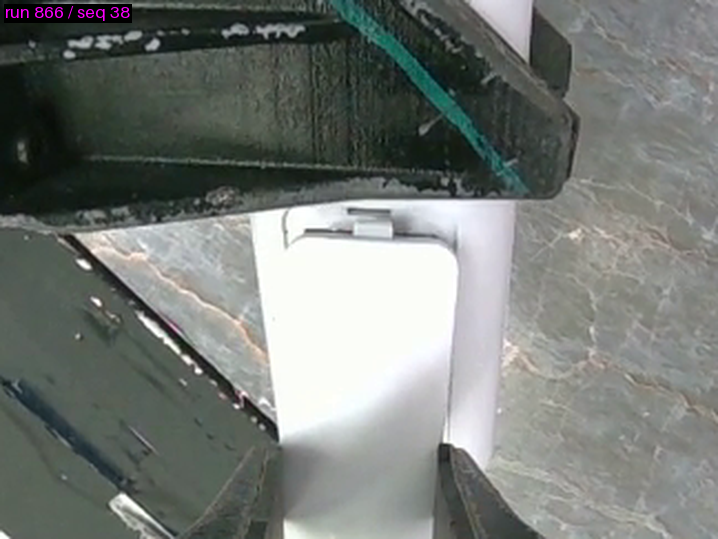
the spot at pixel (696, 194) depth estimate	0.272 metres
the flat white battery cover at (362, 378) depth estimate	0.136 metres
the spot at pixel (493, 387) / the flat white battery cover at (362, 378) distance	0.026 metres
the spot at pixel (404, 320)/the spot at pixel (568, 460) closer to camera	The spot at pixel (404, 320)
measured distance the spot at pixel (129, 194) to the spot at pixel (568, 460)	0.222 metres
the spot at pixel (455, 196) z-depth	0.122 metres
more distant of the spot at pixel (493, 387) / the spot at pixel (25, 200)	The spot at pixel (493, 387)
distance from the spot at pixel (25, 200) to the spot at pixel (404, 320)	0.056 metres
